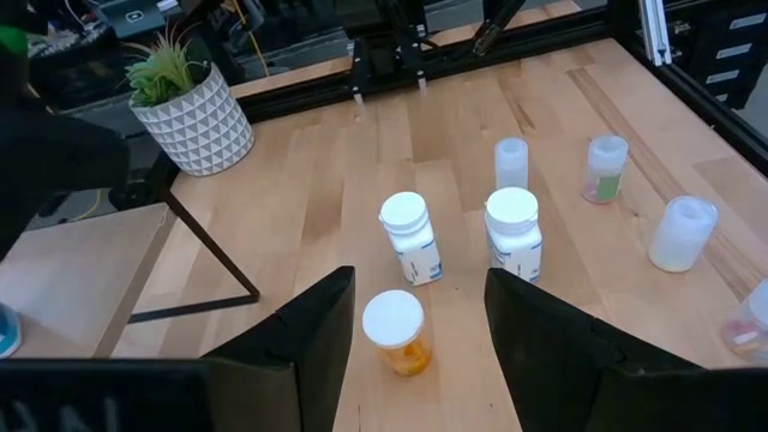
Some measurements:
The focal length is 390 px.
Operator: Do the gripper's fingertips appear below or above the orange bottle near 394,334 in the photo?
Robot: above
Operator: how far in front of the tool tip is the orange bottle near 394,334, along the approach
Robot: 13.7 centimetres
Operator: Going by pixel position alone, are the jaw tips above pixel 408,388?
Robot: yes
